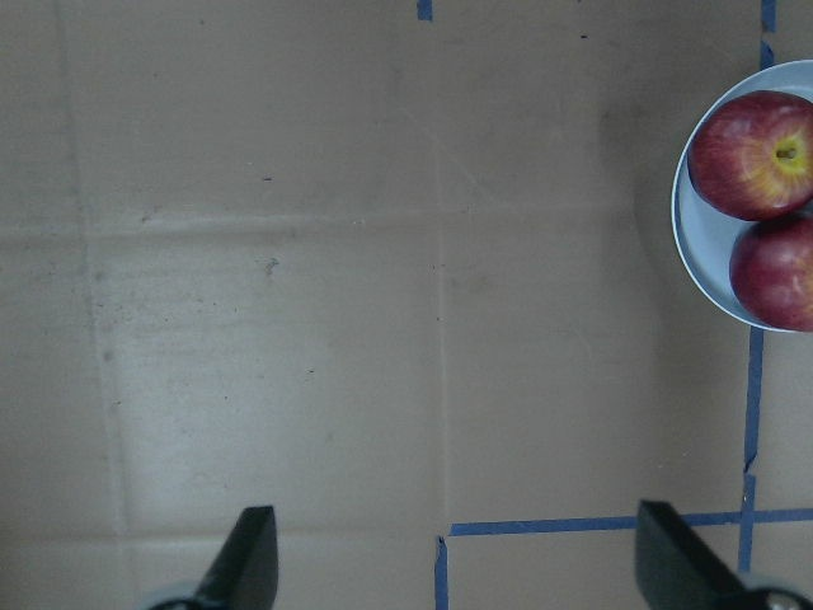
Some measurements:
- Taking the point where the gripper's fingers meet when closed as the origin, give the x, y, z location of the apple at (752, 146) in cm along the camera axes, x forward, y right, z down.
= (18.6, 18.9, -15.1)
